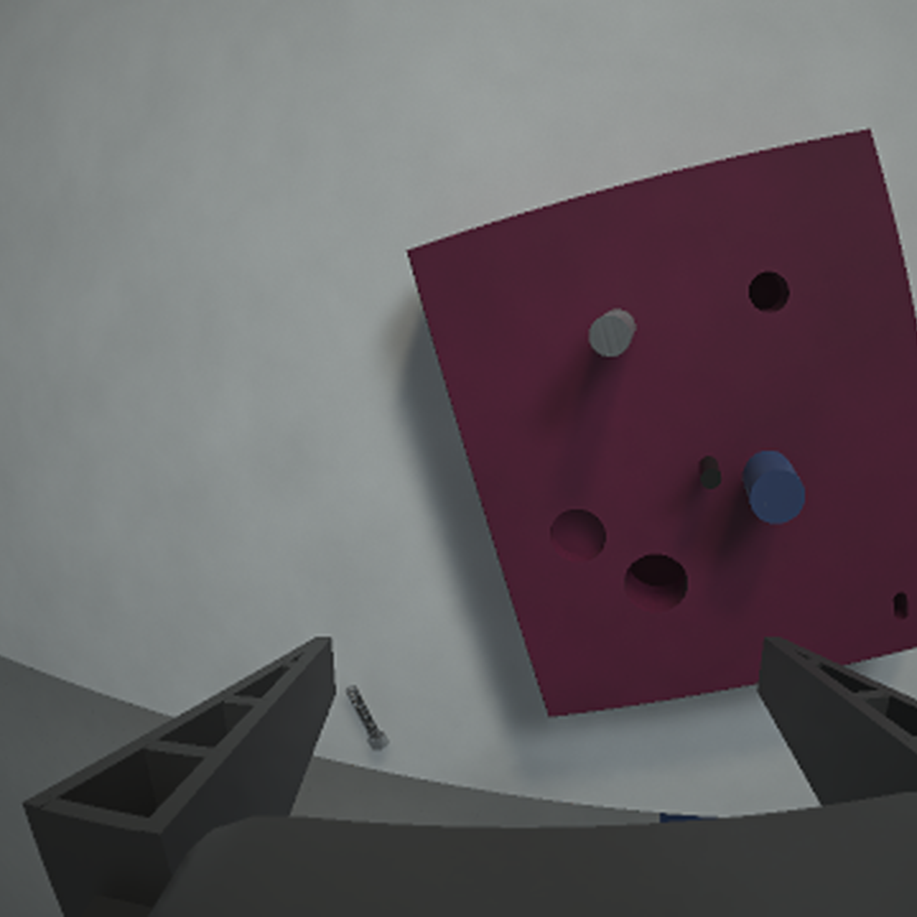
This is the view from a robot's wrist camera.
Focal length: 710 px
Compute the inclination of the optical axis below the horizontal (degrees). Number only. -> 68
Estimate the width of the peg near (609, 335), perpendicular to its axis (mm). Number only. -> 11
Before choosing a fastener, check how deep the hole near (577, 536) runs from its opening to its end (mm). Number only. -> 6
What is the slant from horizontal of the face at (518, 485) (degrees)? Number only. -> 0
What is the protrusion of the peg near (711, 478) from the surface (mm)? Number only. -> 15
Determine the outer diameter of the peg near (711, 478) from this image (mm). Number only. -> 6
